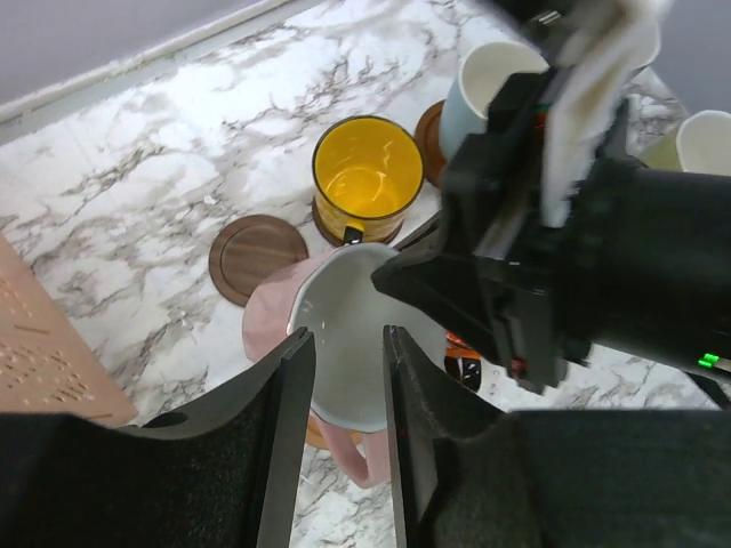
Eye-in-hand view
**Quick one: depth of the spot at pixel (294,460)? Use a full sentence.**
From where the picture was taken, the spot at pixel (294,460) is about 10.4 cm away.

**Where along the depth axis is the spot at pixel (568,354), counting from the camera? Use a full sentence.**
In camera coordinates, the spot at pixel (568,354) has a depth of 14.8 cm.

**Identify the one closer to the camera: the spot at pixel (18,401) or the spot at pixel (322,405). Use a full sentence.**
Between the spot at pixel (18,401) and the spot at pixel (322,405), the one more in the foreground is the spot at pixel (322,405).

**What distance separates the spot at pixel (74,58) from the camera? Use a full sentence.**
The distance between the camera and the spot at pixel (74,58) comes out to 43.0 cm.

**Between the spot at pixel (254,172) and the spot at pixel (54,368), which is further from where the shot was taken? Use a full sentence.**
Depth comparison of the spot at pixel (54,368) and the spot at pixel (254,172): the farther is the spot at pixel (254,172).

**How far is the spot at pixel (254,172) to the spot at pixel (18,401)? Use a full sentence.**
The straight-line distance between the spot at pixel (254,172) and the spot at pixel (18,401) is 27.0 cm.

